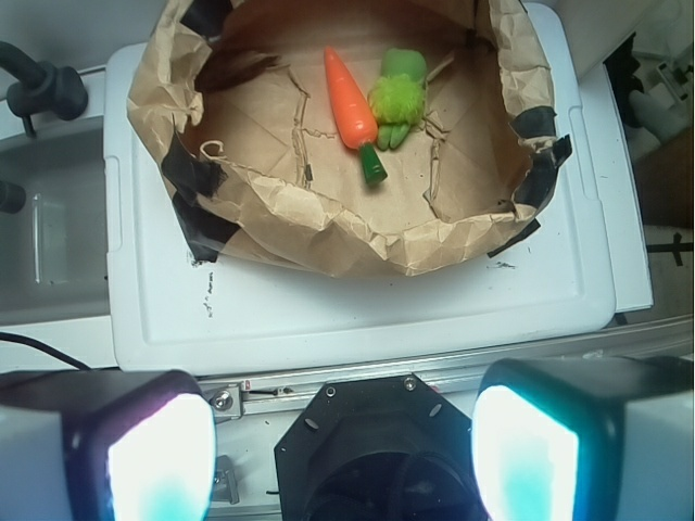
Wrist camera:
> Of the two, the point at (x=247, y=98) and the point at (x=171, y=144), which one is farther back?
The point at (x=247, y=98).
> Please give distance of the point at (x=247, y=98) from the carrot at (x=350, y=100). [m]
0.089 m.
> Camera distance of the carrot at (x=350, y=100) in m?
0.278 m.
